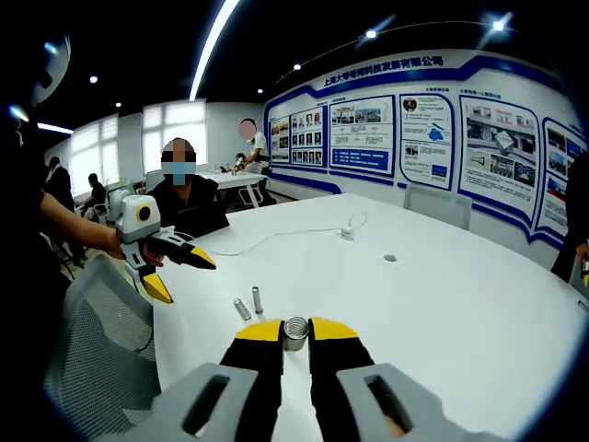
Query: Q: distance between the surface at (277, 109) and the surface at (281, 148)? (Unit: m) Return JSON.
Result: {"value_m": 1.00}
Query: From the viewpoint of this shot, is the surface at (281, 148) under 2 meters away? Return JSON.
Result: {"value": false}
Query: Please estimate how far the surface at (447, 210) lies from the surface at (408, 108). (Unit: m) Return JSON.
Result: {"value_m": 1.59}
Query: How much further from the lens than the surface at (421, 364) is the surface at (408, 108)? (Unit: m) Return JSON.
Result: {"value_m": 1.45}
